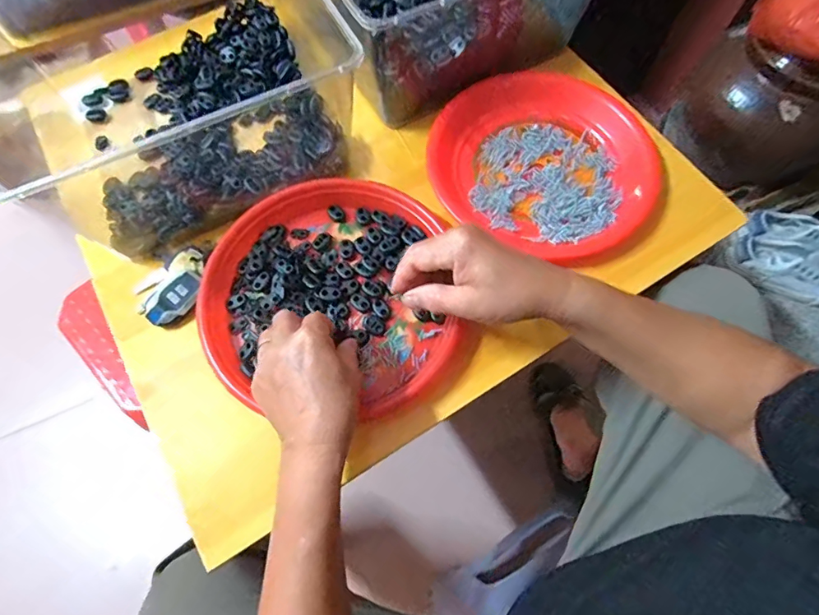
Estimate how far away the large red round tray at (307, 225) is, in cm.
43.4
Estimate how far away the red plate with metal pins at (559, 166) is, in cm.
48.1
